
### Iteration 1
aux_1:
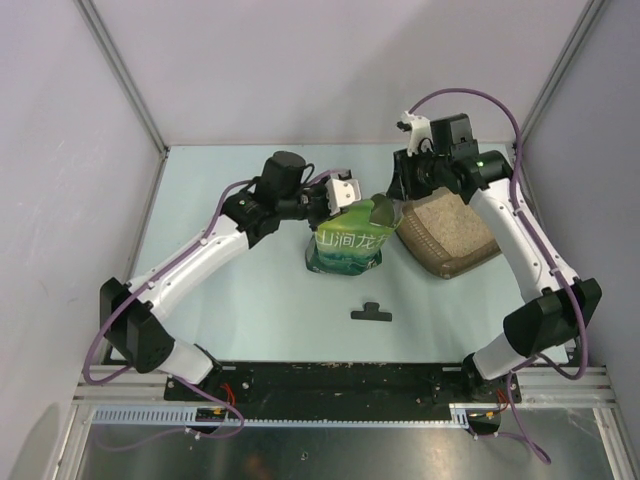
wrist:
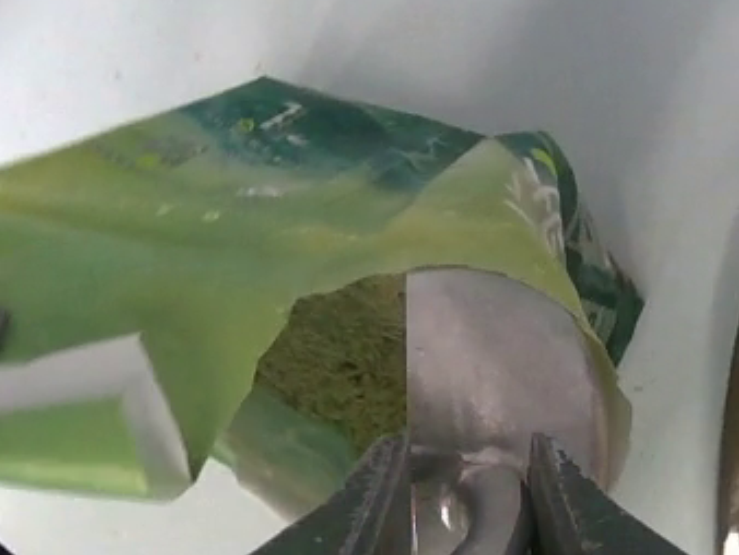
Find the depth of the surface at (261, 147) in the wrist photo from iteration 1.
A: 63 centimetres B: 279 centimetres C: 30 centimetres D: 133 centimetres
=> C: 30 centimetres
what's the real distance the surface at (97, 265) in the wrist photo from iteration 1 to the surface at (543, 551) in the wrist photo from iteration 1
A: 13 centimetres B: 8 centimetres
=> A: 13 centimetres

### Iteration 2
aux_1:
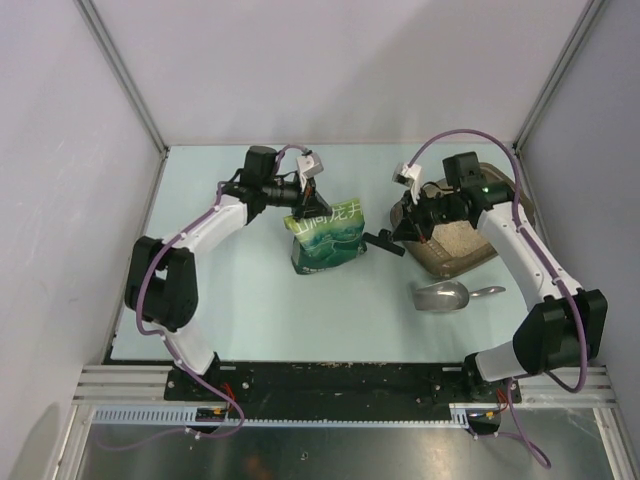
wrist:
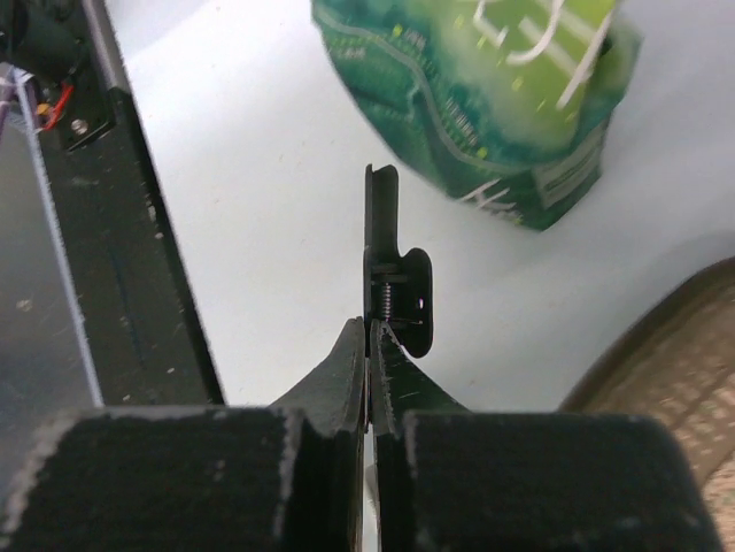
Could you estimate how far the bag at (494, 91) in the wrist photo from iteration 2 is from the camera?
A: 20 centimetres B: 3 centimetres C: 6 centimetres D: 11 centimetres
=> A: 20 centimetres
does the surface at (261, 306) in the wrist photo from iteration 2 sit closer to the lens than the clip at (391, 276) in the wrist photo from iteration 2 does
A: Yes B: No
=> B: No
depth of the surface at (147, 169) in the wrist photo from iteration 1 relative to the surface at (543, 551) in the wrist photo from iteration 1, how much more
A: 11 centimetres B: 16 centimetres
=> B: 16 centimetres
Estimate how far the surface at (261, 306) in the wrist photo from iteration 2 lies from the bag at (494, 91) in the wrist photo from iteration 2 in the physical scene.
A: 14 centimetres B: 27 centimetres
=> B: 27 centimetres
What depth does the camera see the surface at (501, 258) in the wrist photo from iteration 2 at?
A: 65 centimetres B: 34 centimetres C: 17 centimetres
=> B: 34 centimetres
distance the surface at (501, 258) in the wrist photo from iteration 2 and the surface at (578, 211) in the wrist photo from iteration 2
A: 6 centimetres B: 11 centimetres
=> A: 6 centimetres
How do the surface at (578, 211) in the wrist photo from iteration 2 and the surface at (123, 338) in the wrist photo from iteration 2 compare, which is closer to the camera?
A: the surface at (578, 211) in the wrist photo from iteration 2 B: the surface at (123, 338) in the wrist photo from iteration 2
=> A: the surface at (578, 211) in the wrist photo from iteration 2
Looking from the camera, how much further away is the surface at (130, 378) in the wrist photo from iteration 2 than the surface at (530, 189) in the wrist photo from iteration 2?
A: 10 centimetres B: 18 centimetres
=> B: 18 centimetres
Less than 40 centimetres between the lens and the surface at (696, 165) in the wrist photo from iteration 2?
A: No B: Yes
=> B: Yes
